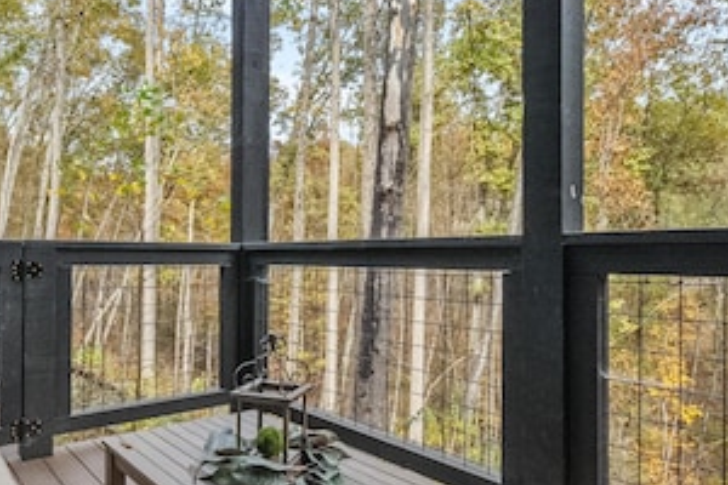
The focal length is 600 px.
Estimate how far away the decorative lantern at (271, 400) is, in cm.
151.4
